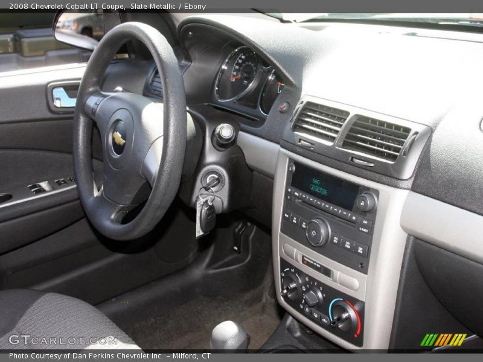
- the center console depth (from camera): 4 ft
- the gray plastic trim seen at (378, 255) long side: 1 ft
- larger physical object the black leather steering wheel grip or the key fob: The black leather steering wheel grip
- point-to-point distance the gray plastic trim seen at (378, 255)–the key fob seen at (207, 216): 1 ft
